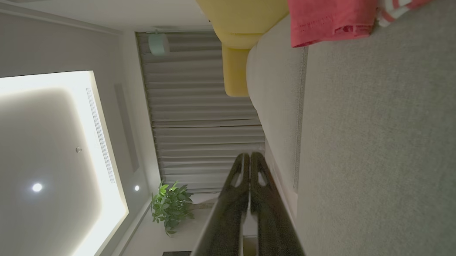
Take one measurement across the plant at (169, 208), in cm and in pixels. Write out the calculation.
Physical size ≈ 59.5 cm
Opposite edges: (151, 210), (189, 206)
Size in the image = √((189 − 151)² + (210 − 206)²) = 38 px
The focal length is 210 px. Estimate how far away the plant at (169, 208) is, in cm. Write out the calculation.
Depth = focal length × physical size ÷ size in the image = 210 × 59.5 ÷ 38 = 328.8 cm
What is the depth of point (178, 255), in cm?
281.9
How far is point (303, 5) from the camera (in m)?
0.200
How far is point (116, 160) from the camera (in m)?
3.236
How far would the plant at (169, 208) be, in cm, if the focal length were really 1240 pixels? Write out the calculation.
Depth = focal length × physical size ÷ size in the image = 1240 × 59.5 ÷ 38 = 1941.6 cm
